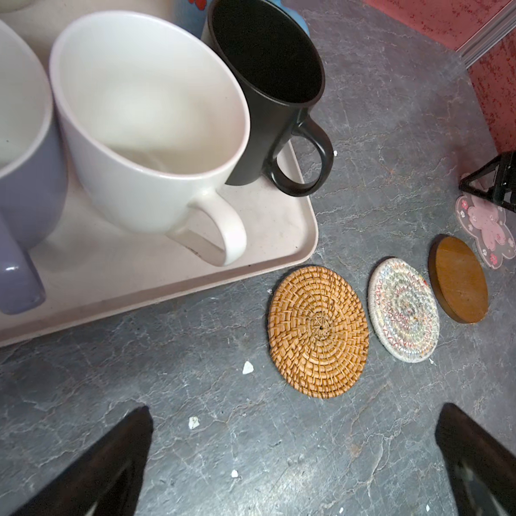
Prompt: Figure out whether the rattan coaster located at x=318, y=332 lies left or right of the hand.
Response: right

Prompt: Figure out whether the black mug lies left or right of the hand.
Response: left

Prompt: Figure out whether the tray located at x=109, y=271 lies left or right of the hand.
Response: left

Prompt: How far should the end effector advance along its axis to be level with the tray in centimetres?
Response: 10.6 cm

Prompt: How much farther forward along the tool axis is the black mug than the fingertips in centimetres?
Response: 20.2 cm

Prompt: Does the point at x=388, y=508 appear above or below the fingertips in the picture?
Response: below

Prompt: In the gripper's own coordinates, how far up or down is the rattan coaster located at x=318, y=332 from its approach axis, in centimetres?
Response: 8.3 cm down

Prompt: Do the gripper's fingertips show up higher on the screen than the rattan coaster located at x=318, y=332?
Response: no

